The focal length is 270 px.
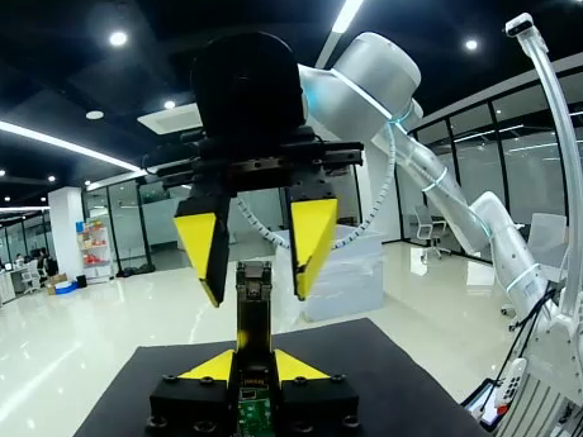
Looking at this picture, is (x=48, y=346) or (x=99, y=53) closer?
(x=99, y=53)

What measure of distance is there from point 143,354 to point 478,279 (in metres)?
3.717

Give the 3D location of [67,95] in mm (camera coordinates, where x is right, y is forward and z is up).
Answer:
(-2412, 1973, 1520)

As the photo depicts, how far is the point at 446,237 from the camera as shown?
464.4 cm

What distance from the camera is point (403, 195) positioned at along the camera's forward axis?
542.2cm

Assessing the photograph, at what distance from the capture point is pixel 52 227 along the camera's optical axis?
14.329 ft

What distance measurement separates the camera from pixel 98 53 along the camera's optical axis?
162.7 centimetres

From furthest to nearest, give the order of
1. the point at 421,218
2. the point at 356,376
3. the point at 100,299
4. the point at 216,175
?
the point at 421,218
the point at 100,299
the point at 356,376
the point at 216,175

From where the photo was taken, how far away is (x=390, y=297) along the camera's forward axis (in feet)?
9.074

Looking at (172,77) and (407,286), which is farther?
(407,286)

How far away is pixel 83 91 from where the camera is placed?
2066 millimetres

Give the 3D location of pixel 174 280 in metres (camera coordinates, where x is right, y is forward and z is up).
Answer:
(-2.101, 4.374, -1.090)

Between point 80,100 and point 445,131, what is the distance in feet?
18.118

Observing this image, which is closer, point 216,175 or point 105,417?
point 216,175

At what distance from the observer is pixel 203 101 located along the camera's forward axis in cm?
15.6

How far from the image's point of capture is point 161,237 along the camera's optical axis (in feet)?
17.205

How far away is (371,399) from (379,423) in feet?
0.210

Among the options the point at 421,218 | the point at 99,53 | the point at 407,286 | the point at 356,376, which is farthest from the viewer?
the point at 421,218

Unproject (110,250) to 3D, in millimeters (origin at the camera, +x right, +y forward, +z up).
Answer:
(-4096, 5055, -618)

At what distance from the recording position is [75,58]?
5.001 ft

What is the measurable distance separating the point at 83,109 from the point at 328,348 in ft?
11.990

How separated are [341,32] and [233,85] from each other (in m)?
2.244

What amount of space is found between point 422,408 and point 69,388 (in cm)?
233.8
